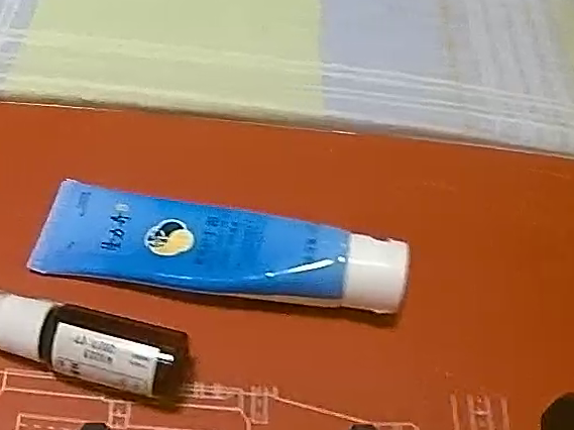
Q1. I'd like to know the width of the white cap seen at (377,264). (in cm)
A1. 2 cm

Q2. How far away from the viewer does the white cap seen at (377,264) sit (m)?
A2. 0.27 m

